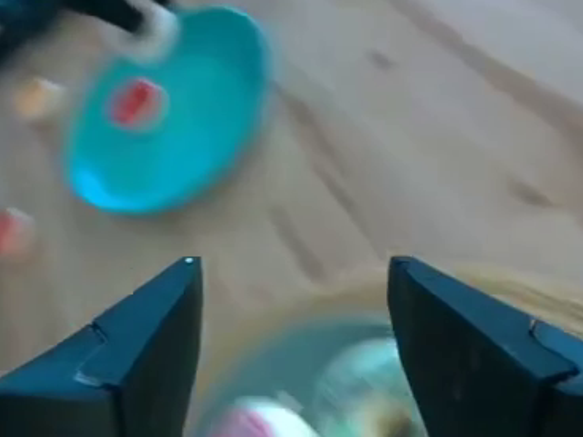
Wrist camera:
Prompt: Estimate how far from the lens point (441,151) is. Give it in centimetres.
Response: around 31.9 cm

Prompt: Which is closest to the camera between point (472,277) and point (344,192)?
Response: point (472,277)

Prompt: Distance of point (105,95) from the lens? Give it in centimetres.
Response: around 44.9 cm

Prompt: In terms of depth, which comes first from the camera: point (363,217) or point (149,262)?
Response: point (363,217)

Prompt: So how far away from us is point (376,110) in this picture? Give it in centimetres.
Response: around 35.1 cm

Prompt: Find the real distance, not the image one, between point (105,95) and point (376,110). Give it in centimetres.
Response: around 24.7 cm

